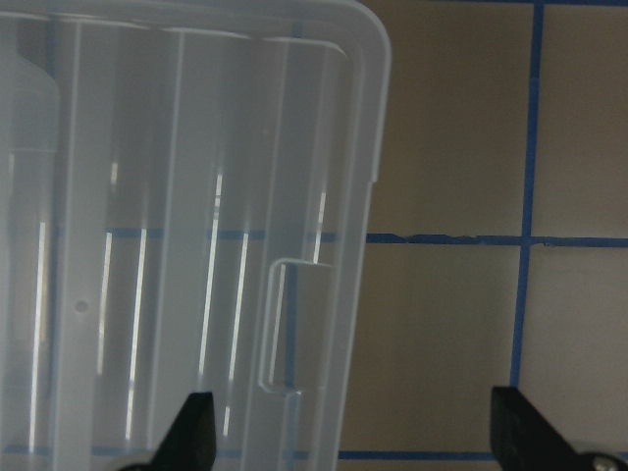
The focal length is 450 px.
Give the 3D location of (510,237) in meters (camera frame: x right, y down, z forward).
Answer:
(0.196, 0.006, 0.466)

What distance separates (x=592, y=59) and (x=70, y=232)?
55.0 centimetres

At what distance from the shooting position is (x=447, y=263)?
1.536 ft

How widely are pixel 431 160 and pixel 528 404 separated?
0.351 m

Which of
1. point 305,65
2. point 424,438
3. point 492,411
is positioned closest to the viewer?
point 492,411

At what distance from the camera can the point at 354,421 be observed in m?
0.487

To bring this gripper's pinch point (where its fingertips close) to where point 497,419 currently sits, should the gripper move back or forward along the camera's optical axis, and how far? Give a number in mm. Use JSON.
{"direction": "back", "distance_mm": 20}

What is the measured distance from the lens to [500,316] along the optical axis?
1.559ft

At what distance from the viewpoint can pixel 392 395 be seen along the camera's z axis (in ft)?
1.587

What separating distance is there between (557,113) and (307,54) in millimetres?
256

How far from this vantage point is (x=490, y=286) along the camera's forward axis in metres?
0.471

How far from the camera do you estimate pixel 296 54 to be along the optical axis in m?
0.443

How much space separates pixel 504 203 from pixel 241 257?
27.4 cm

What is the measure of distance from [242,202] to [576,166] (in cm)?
34.0

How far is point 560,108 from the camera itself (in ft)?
1.481

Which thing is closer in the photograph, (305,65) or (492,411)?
(492,411)

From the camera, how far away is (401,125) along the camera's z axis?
45.2 centimetres

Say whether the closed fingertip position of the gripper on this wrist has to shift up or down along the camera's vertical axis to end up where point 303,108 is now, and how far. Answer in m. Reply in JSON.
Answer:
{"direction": "up", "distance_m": 0.183}

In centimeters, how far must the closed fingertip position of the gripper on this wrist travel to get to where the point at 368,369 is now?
33.4

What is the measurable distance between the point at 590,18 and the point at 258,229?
38.8 cm

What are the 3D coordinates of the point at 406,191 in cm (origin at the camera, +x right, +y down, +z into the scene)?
(8.8, -4.1, 46.0)

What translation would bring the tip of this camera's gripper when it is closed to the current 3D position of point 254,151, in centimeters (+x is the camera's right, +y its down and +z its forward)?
(-7.6, -14.1, 29.3)

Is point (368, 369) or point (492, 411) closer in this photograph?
point (492, 411)

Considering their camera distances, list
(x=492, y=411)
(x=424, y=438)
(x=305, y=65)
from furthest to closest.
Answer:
(x=424, y=438) → (x=305, y=65) → (x=492, y=411)

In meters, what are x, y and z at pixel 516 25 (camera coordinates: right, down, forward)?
(0.192, -0.203, 0.442)

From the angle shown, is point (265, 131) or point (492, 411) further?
point (265, 131)

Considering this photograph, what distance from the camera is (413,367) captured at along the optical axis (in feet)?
1.576
